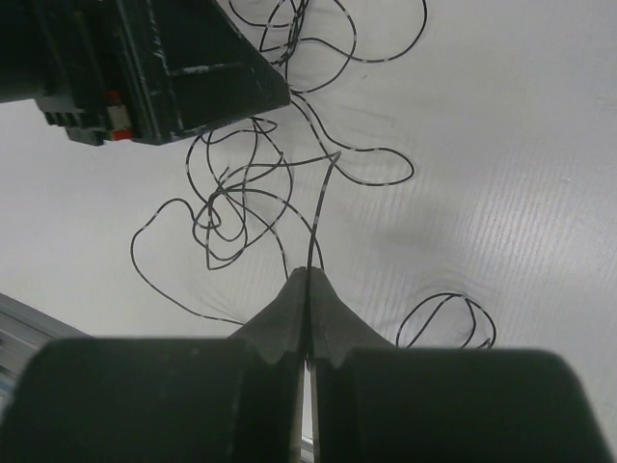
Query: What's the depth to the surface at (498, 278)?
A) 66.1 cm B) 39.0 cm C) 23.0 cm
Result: C) 23.0 cm
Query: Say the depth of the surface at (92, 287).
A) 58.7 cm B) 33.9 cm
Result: B) 33.9 cm
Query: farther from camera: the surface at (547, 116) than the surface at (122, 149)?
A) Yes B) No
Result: B) No
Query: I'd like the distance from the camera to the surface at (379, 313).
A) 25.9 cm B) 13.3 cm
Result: A) 25.9 cm
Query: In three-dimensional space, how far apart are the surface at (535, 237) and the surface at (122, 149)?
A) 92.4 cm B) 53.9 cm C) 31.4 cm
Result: C) 31.4 cm
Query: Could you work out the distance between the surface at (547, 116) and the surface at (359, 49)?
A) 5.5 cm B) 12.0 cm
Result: B) 12.0 cm
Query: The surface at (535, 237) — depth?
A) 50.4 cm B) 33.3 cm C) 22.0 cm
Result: C) 22.0 cm
